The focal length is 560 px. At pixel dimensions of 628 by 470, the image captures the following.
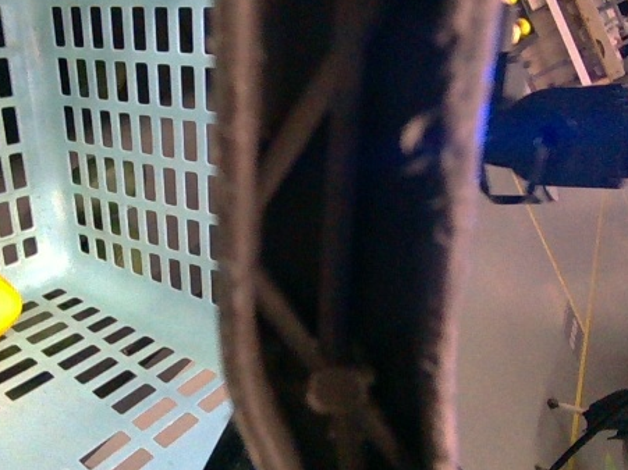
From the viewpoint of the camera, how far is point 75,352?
0.939ft

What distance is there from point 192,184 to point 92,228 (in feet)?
0.300

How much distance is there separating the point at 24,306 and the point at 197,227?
11.9 centimetres

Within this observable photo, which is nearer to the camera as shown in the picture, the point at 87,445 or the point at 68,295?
the point at 87,445

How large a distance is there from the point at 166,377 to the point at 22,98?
17.9cm

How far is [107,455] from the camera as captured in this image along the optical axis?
0.764 ft

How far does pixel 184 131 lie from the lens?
276 mm

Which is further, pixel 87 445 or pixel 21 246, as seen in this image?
pixel 21 246

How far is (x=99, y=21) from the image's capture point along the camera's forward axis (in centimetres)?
27.9

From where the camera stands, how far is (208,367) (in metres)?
0.282

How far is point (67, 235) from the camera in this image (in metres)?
0.341

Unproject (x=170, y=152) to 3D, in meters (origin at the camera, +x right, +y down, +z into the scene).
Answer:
(-0.075, -0.043, 0.284)

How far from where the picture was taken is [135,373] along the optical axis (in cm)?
27.7

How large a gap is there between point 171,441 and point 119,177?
14.9cm

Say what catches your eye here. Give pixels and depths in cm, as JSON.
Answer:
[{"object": "basket", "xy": [116, 102], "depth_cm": 29.0}]

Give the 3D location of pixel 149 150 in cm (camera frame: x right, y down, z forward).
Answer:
(-8.8, -4.5, 29.0)

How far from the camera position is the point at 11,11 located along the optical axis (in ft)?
0.946
